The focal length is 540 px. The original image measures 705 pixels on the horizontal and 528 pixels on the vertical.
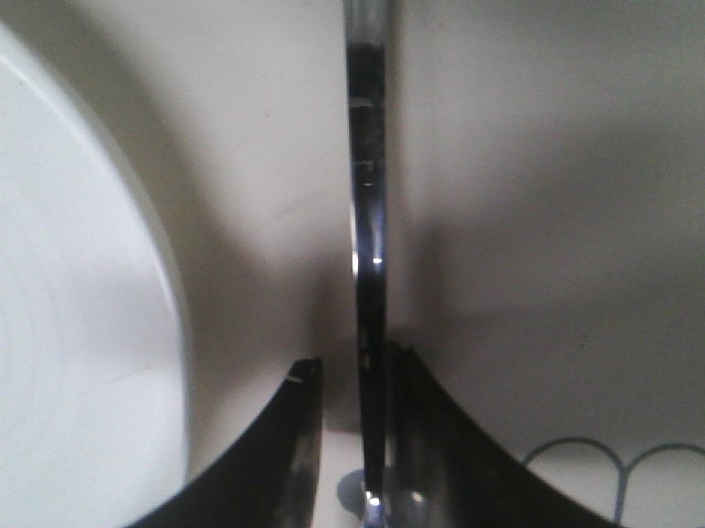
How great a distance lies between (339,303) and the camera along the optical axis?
12.2cm

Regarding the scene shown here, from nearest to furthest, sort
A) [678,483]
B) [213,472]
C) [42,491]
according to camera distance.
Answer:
[213,472] → [678,483] → [42,491]

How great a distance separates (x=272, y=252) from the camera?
0.12 meters

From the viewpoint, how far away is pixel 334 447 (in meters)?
0.13

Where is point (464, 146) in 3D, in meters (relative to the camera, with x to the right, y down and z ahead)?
(0.023, -0.021, 0.111)

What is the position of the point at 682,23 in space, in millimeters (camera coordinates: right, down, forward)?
(61, -42, 100)

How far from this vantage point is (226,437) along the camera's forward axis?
0.442 ft

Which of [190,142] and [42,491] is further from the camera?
[42,491]

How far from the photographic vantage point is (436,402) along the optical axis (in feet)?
0.30

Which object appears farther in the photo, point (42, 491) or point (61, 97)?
point (42, 491)

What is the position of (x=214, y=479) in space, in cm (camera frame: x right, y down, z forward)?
(-1.8, 3.0, 7.2)

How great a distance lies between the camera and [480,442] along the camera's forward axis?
0.08 meters

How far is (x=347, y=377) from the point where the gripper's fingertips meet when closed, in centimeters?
1.1

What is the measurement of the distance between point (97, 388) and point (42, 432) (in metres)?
0.02

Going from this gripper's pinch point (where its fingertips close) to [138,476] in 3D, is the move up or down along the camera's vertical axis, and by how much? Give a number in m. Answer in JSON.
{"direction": "down", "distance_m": 0.022}

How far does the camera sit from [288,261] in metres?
0.12

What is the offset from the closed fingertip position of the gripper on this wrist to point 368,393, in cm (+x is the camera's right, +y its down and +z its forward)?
(0.1, 0.0, 0.6)

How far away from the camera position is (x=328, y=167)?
115 mm

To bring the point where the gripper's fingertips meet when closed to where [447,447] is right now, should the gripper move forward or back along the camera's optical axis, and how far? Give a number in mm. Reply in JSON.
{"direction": "back", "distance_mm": 37}

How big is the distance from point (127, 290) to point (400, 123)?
6.8 cm

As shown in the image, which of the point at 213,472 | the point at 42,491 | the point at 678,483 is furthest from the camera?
the point at 42,491

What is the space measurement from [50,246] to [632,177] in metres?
0.13

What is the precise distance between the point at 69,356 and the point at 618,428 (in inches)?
5.10

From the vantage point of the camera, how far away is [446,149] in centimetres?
11.1

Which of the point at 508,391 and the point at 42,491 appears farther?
the point at 42,491

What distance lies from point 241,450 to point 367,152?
0.06 metres

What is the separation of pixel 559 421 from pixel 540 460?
11 mm
